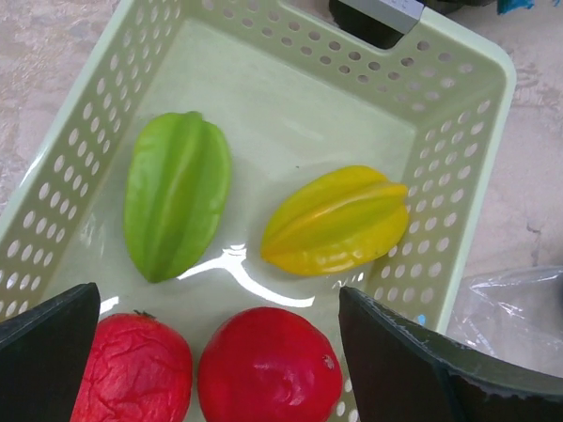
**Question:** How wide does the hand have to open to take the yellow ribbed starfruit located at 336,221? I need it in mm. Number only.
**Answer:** 57

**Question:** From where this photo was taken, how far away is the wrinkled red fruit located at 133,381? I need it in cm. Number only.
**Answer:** 19.0

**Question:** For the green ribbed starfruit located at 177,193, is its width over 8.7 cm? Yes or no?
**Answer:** no

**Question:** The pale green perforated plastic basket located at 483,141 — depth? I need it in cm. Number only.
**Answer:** 22.3

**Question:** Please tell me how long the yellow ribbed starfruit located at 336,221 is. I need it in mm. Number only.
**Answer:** 96

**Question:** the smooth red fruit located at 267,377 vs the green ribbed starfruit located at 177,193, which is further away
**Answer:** green ribbed starfruit

